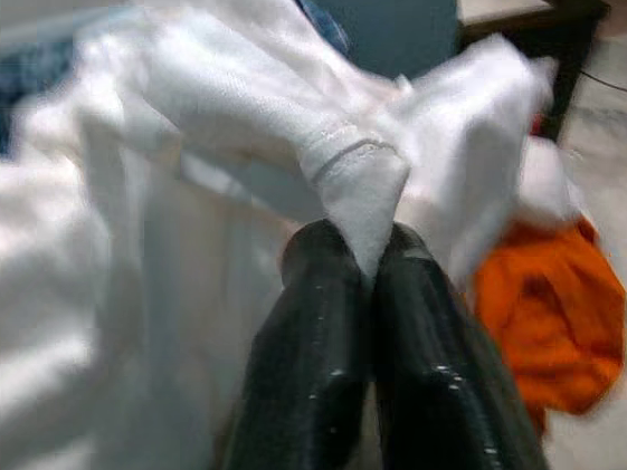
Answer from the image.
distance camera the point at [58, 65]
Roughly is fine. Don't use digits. Twenty-eight centimetres.
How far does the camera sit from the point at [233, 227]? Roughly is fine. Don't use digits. Twelve centimetres.
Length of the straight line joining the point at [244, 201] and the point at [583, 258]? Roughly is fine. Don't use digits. Sixteen centimetres.
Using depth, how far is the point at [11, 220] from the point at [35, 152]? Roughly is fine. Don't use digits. Five centimetres.
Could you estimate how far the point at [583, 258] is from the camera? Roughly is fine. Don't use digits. Nineteen centimetres.
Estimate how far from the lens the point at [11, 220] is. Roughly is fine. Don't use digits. Seventeen centimetres.
